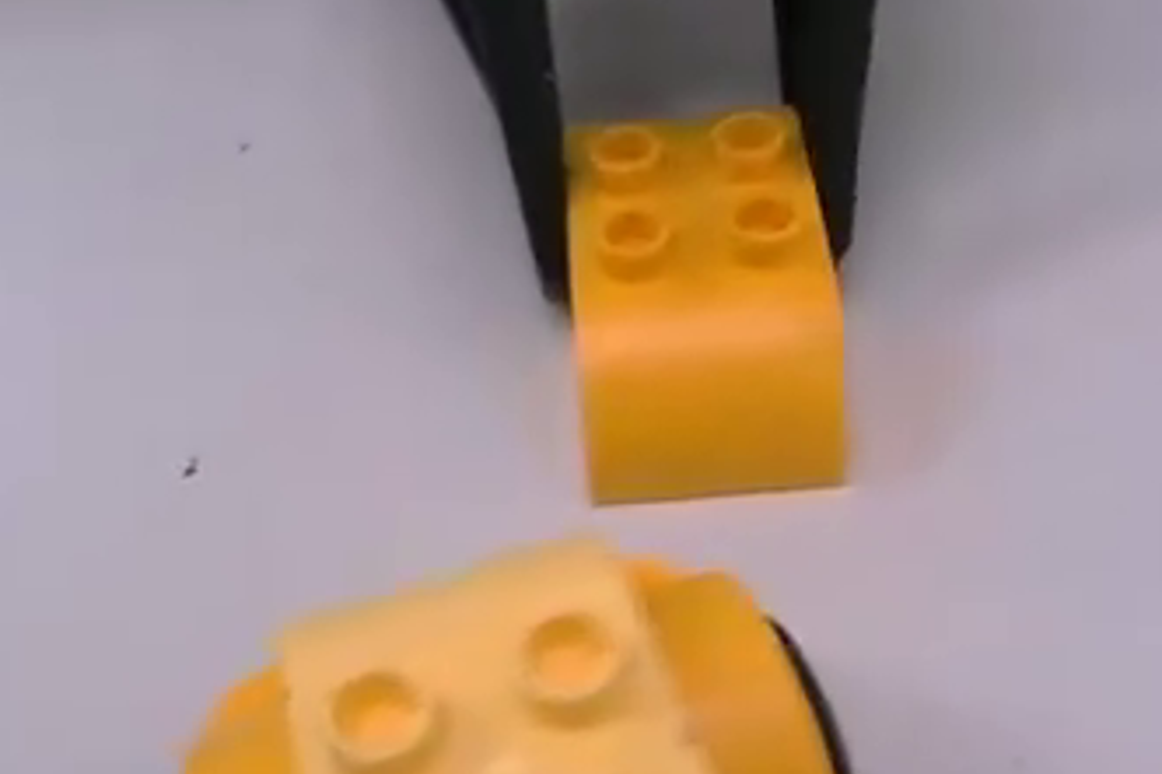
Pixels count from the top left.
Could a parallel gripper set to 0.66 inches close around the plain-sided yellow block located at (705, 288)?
No

